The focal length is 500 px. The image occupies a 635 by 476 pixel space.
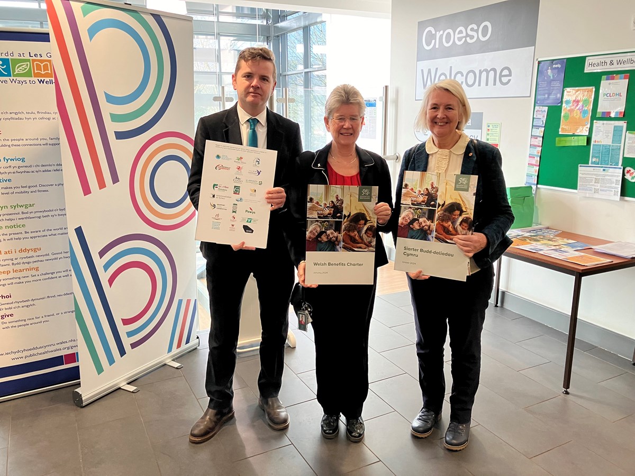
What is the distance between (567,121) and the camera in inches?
138

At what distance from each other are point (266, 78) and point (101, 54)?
1008 mm

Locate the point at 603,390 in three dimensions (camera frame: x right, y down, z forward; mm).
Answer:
(1677, 895, 2922)

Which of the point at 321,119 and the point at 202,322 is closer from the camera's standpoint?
the point at 202,322

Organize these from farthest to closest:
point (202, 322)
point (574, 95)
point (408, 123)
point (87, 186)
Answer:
point (408, 123), point (202, 322), point (574, 95), point (87, 186)

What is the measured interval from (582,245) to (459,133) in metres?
1.66

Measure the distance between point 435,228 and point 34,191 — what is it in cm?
212

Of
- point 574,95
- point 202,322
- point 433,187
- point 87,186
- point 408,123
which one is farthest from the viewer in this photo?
point 408,123

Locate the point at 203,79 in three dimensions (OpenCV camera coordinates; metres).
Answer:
(-1.51, -2.10, 6.59)

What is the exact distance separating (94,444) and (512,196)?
123 inches

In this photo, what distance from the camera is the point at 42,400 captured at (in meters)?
2.80

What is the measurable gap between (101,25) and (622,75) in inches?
122

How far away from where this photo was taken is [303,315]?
2.21 meters

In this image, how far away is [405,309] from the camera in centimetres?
419

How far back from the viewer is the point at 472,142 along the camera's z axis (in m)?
2.14

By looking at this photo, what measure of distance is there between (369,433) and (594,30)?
2.94 m

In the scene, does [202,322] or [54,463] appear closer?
[54,463]

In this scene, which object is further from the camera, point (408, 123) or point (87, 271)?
point (408, 123)

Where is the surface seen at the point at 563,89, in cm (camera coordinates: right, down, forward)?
(174, -105, 353)

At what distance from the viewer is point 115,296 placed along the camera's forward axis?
2.83 metres

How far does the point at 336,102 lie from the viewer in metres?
2.00

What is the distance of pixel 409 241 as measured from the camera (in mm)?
2148

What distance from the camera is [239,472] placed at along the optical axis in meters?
2.19
